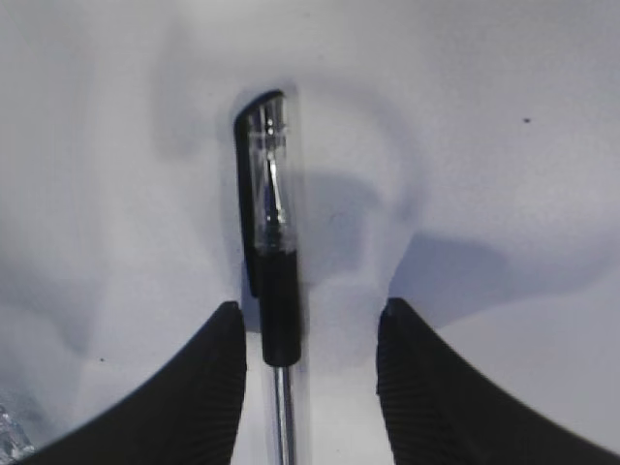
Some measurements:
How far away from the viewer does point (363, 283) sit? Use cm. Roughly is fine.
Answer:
~12 cm.
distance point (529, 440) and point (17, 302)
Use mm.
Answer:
~134 mm.
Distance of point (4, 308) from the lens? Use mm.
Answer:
~138 mm.
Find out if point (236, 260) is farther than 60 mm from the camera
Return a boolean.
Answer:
True
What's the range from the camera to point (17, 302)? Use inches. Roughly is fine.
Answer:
~5 in.
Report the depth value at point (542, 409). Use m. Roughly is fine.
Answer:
~0.13 m.
